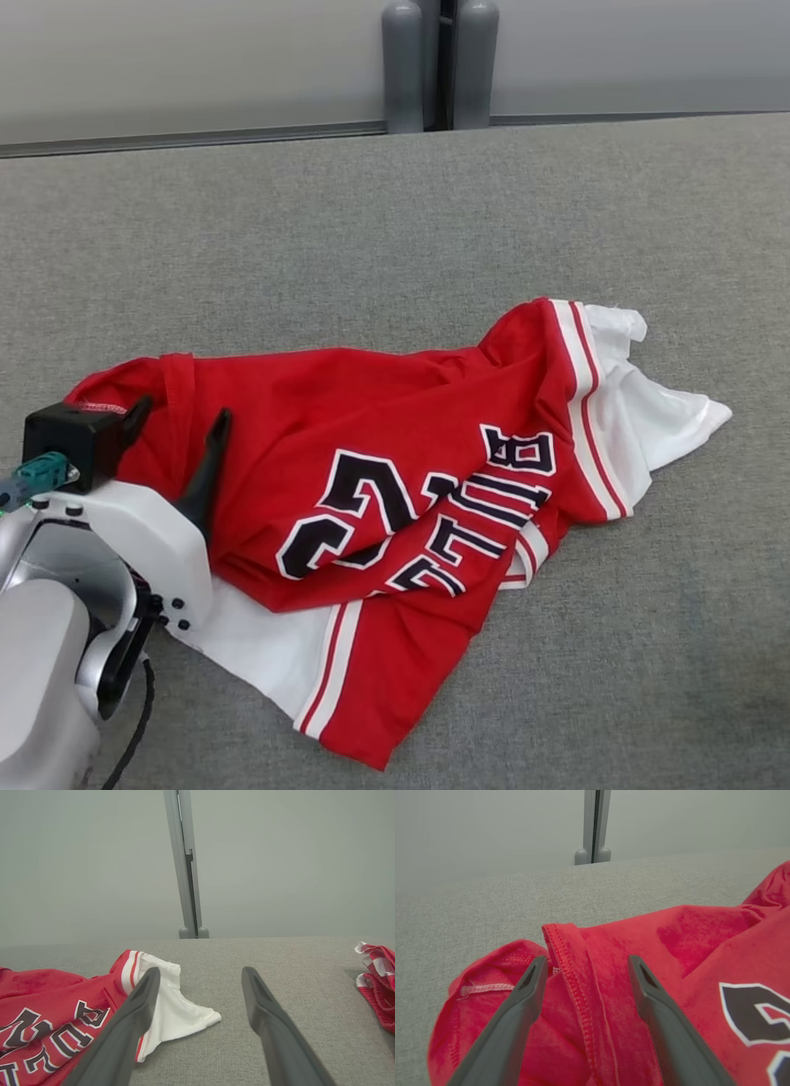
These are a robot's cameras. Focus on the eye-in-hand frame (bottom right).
The z-distance from the camera to the stitched hem @ column 569, row 975 is 11 cm.
Pixel column 784, row 826 is at a depth of 77 cm.
The camera sees pixel column 438, row 838 at a depth of 48 cm.
